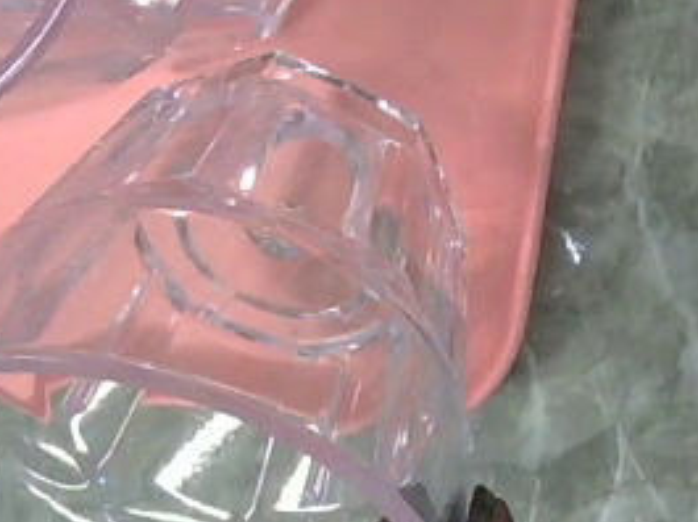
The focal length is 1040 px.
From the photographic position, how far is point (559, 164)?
0.208 metres

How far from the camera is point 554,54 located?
0.191 m

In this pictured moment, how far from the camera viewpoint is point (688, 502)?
0.210 meters

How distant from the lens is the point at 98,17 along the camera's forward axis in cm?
23.3

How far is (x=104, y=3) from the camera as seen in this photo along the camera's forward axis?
0.760 ft

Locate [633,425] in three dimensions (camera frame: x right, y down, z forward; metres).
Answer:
(0.060, 0.034, 0.211)

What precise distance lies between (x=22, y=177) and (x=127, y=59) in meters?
0.038

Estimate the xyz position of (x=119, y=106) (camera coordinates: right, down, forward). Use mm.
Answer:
(-48, -32, 235)

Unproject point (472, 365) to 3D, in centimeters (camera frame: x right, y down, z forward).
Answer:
(2.6, 2.2, 21.3)

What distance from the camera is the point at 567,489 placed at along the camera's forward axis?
0.219m

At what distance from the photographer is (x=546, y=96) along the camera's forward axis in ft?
0.633

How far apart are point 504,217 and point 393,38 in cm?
4.1

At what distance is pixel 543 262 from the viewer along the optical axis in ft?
0.697

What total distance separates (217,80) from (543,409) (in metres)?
0.095

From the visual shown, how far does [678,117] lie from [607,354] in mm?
50

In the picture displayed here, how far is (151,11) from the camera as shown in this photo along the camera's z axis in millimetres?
228
